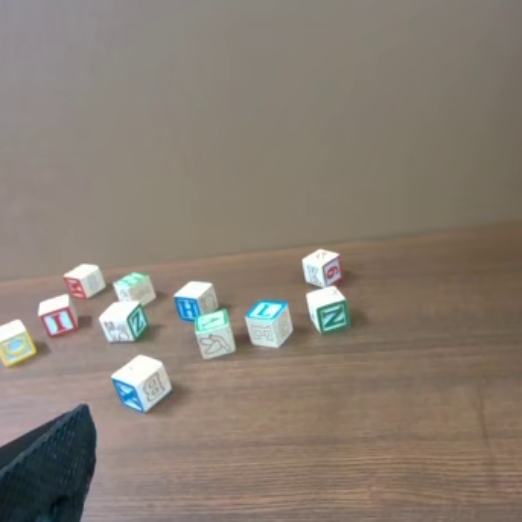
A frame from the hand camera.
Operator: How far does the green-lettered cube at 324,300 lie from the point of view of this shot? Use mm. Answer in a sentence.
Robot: In this image, the depth of the green-lettered cube at 324,300 is roughly 453 millimetres.
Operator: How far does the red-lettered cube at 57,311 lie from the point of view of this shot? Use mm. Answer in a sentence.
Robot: In this image, the depth of the red-lettered cube at 57,311 is roughly 518 millimetres.
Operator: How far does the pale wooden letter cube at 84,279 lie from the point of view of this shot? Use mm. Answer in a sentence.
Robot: In this image, the depth of the pale wooden letter cube at 84,279 is roughly 588 millimetres.
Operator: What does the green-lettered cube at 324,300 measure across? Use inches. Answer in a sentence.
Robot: The true width of the green-lettered cube at 324,300 is 1.4 inches.
